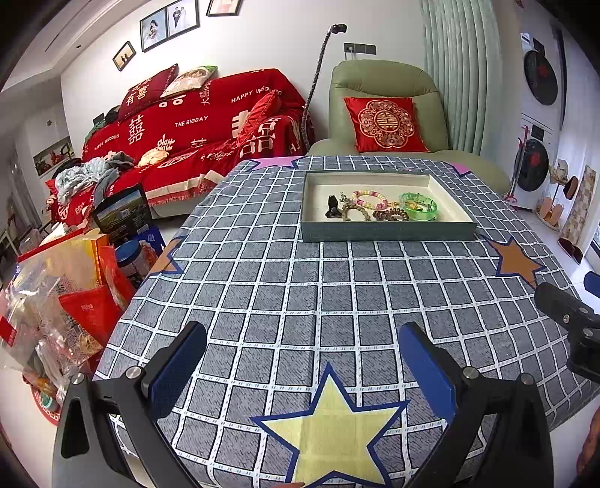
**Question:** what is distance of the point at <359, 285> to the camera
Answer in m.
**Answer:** 0.271 meters

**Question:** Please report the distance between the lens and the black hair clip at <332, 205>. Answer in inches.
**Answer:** 15.0 inches

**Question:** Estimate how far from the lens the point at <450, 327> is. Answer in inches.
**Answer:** 8.3 inches

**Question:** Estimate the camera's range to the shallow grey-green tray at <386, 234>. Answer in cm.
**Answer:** 32.2 centimeters

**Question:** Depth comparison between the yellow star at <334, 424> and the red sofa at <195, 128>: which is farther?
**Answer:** the red sofa

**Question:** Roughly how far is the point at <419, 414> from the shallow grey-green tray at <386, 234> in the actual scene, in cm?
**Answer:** 24.4 centimeters

